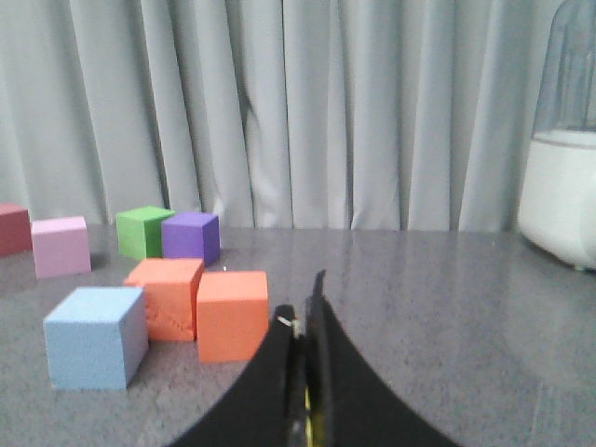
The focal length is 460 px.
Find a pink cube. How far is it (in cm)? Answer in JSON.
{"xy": [60, 239], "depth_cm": 58.1}
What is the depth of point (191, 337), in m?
0.439
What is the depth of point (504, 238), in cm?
76.4
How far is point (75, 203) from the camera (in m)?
0.817
